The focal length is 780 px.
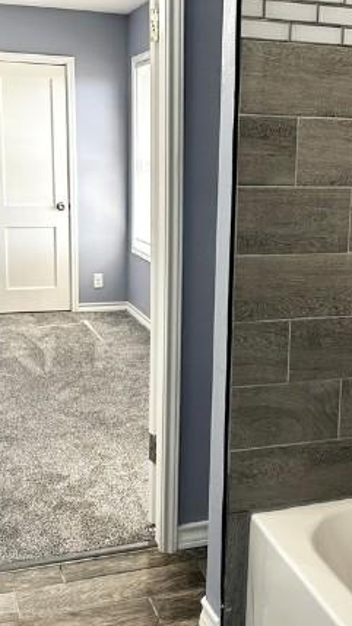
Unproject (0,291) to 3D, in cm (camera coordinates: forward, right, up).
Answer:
(650, -143, 18)

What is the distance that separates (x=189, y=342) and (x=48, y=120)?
4.03 metres

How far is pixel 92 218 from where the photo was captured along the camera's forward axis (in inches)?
258

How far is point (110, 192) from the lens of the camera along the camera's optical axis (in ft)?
21.5

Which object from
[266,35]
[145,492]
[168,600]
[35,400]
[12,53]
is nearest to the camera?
[266,35]

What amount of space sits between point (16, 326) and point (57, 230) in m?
0.91

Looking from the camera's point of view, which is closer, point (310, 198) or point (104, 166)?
point (310, 198)

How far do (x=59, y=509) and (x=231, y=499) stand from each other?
1174mm

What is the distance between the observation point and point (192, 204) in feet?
8.91

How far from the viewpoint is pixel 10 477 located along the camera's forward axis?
3.50 meters

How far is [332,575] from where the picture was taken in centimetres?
191

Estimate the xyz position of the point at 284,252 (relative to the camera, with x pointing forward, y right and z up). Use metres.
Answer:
(2.14, 0.30, 0.17)

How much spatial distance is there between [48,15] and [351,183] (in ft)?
15.4

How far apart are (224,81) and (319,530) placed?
4.13 ft

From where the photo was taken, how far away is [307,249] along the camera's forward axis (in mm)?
2152

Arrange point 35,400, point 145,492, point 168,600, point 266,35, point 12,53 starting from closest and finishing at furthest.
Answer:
point 266,35 → point 168,600 → point 145,492 → point 35,400 → point 12,53

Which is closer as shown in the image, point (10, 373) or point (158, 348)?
point (158, 348)

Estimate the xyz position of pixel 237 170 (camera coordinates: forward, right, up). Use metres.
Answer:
(2.05, 0.16, 0.38)

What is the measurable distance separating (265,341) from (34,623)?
1.17 m

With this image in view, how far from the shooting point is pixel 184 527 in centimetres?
292

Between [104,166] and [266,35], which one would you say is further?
[104,166]

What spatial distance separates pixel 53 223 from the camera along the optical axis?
21.3 feet

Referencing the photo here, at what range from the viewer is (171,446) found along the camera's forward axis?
2842 mm
